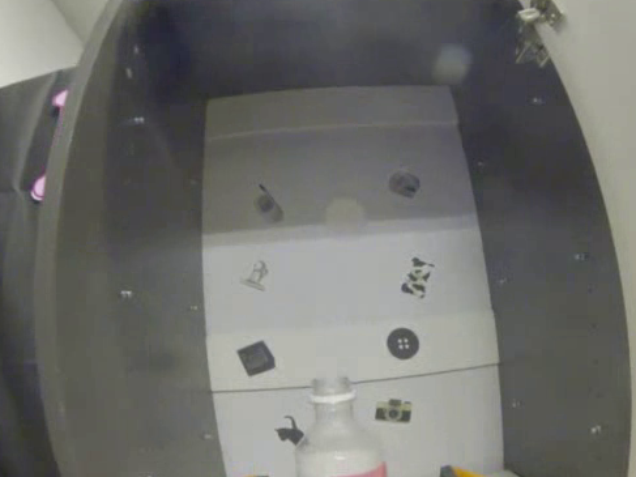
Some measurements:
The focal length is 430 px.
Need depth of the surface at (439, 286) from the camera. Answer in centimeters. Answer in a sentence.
The distance from the camera to the surface at (439, 286) is 51.9 centimeters.
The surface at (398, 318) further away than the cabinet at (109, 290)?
Yes
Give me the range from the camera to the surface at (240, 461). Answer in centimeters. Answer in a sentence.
The range from the camera to the surface at (240, 461) is 46.5 centimeters.
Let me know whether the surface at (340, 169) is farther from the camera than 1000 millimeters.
No
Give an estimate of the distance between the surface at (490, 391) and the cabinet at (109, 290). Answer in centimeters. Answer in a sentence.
The distance separating the surface at (490, 391) and the cabinet at (109, 290) is roughly 46.1 centimeters.
